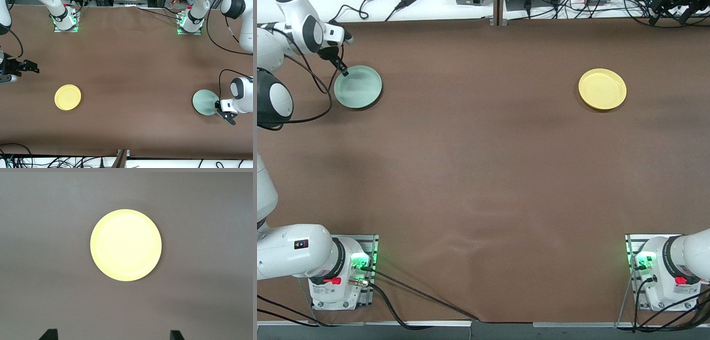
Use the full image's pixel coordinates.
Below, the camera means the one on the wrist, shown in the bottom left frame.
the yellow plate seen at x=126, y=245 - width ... 18.8 centimeters
